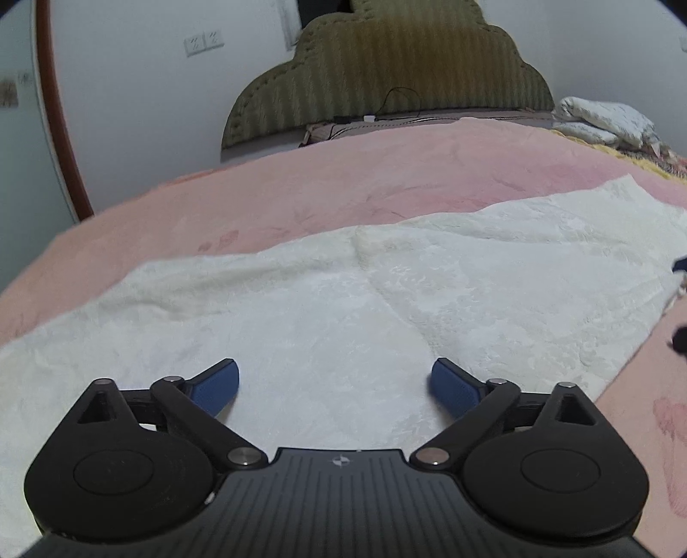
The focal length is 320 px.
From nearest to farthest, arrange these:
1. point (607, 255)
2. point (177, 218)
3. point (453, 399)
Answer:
point (453, 399), point (607, 255), point (177, 218)

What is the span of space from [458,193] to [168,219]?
0.385 m

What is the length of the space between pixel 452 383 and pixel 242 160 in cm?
140.9

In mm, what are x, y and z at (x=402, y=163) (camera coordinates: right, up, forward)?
(95, 187, 454)

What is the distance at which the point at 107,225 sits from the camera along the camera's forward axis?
17.97 inches

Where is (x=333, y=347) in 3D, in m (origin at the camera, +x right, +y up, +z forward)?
(-0.003, -0.031, 0.169)

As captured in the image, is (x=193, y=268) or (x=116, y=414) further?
(x=193, y=268)

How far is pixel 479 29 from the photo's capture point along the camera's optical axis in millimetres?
1196

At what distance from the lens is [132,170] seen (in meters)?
1.170

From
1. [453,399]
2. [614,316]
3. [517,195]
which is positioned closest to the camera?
[453,399]

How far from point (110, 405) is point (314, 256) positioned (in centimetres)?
15.6

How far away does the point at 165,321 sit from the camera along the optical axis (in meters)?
0.188

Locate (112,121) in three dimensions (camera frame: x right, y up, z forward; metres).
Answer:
(-0.999, 0.736, 1.023)

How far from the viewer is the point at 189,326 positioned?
0.184 meters

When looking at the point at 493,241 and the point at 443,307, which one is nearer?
the point at 443,307

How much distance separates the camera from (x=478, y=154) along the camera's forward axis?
47.0cm

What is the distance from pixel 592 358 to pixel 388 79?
149.6 centimetres

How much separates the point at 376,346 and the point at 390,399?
3.4cm

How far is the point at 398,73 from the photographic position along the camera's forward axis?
1.242 meters

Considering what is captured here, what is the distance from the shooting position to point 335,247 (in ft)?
0.701

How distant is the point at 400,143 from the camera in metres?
0.574

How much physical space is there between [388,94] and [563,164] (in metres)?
1.119

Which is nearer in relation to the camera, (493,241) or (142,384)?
(142,384)
